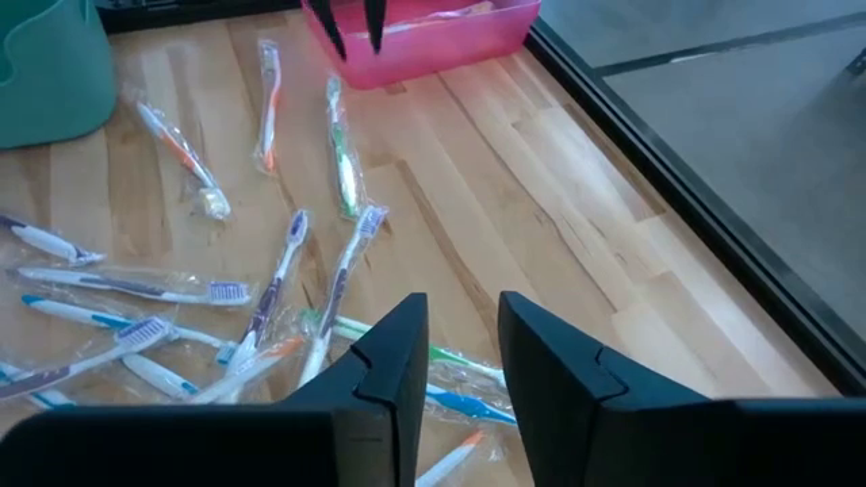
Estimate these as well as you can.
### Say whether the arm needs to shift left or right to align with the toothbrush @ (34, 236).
left

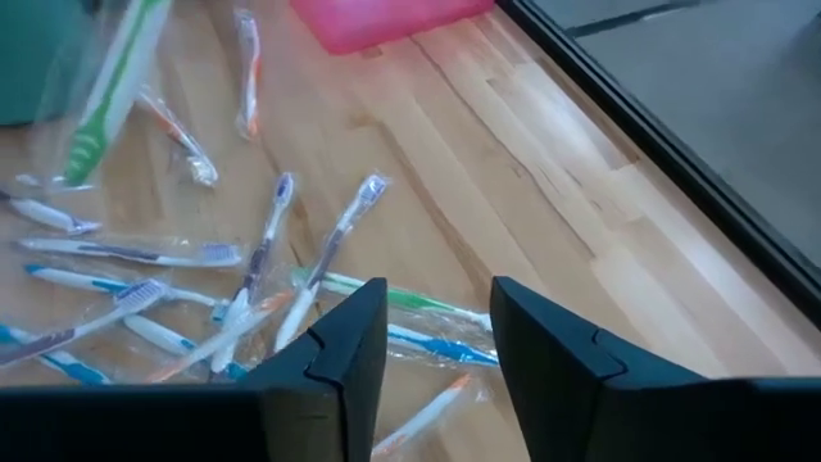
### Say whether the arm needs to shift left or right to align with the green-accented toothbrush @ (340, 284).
left

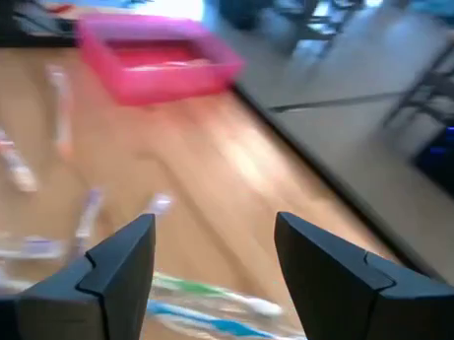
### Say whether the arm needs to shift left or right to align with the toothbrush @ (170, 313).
left

